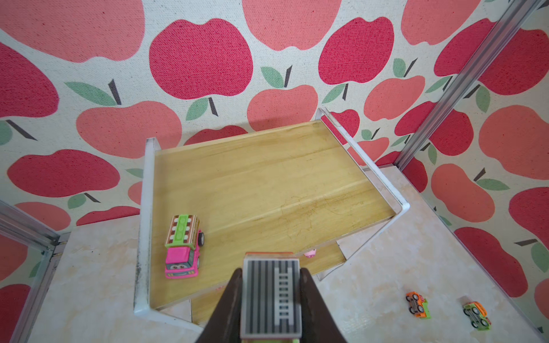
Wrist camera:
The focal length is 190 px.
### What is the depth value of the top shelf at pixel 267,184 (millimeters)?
263 mm

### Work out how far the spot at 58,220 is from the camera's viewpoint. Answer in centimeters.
51.6 cm

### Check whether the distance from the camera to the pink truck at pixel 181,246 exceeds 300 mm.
no

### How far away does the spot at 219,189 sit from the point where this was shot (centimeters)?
25.2 cm

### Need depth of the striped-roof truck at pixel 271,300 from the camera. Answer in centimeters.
8.2 cm

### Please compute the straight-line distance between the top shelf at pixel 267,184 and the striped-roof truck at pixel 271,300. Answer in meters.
0.183 m

